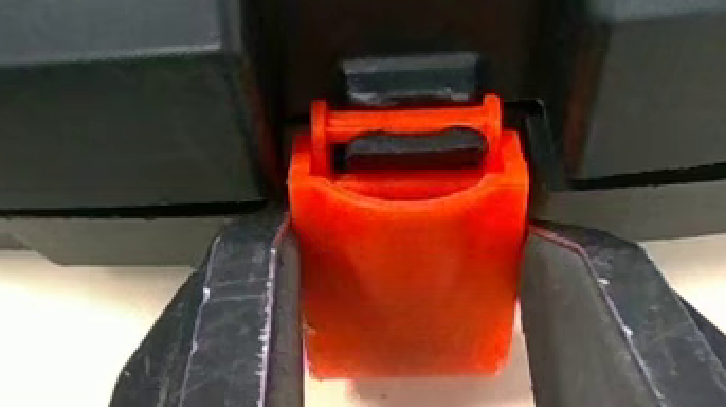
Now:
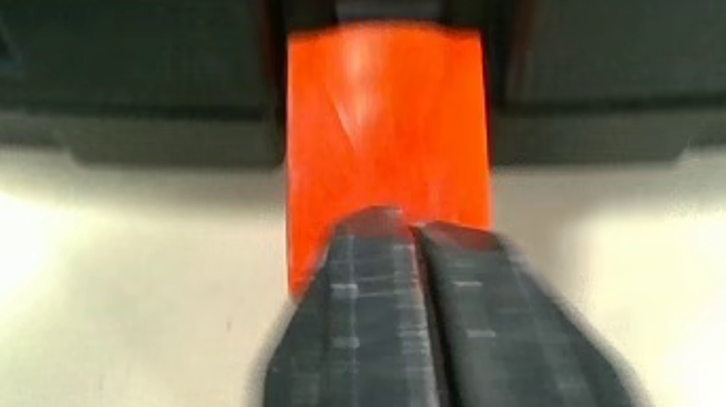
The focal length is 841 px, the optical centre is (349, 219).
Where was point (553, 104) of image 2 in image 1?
[624, 172]
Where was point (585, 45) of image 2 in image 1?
[666, 99]
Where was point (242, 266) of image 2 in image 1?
hidden
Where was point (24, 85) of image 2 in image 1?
out of view
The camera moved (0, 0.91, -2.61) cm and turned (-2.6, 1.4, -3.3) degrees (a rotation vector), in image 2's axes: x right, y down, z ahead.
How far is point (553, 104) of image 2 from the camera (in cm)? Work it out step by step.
Same point in image 1: (624, 172)
Lens distortion: small
Corrected for the turn = (624, 172) rotated by (2.6, -1.4, 3.3) degrees = (606, 149)
Parallax in x = 606 - 553 = 53 px
Pixels from centre = 606 - 349 = 257 px
Depth = (focal length × move right - pixels from centre × move ahead) / parallax = (841 × 0 - 257 × (-2.61)) / 53 = (0 - (-670.77)) / 53 = 670.77 / 53 = 12.7 cm
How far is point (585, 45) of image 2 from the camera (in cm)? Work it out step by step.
Same point in image 1: (666, 99)
Lens distortion: small
Corrected for the turn = (666, 99) rotated by (2.6, -1.4, 3.3) degrees = (652, 79)
Parallax in x = 652 - 585 = 67 px
Pixels from centre = 652 - 349 = 303 px
Depth = (focal length × move right - pixels from centre × move ahead) / parallax = (841 × 0 - 303 × (-2.61)) / 67 = (0 - (-790.83)) / 67 = 790.83 / 67 = 11.8 cm
